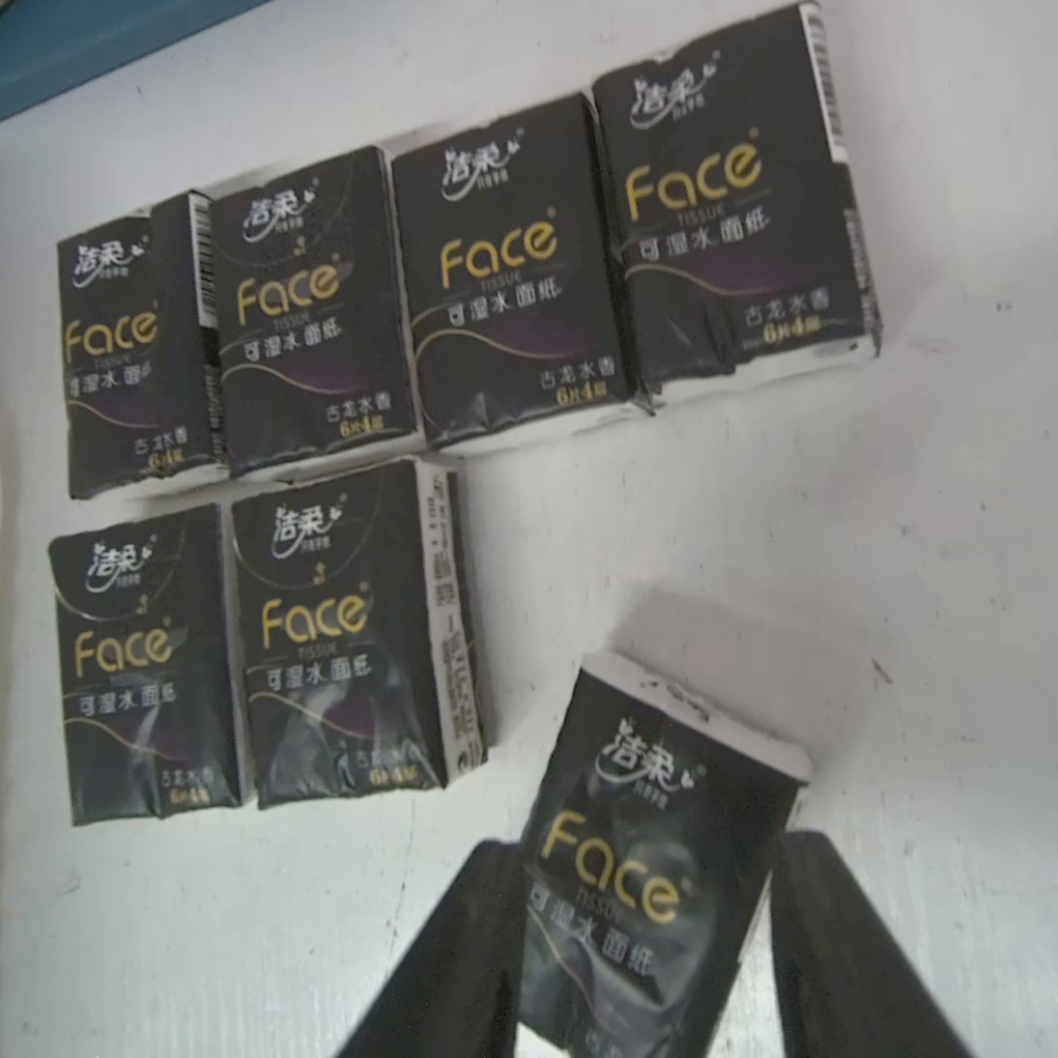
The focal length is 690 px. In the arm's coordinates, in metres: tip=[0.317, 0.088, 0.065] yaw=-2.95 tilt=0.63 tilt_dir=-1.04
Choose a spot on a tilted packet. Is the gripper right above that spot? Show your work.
Tilted packet: at (678, 761)
Going straight down, the gripper lands at: (640, 788)
Offset right in the image ≈ 0.007 m
Offset up in the image ≈ 0.005 m
Image right, in the arm's axes = (cos(yaw), sin(yaw)) = (cos(-2.95), sin(-2.95)) = (-0.982, -0.190)
Image up, in the arm's axes = (-sin(yaw), cos(yaw)) = (0.190, -0.982)
Move = offset right × image right + offset up × image up = 0.007 × (-0.982, -0.190) + 0.005 × (0.190, -0.982) = (-0.006, -0.006) m
Goal = tip + move = (0.317, 0.088) + (-0.006, -0.006) = (0.311, 0.082) m
Distance to move = √((-0.006)² + (-0.006)²) = 0.008 m
Lined up (within 0.02 m)? 0.008 < 0.02, so yes
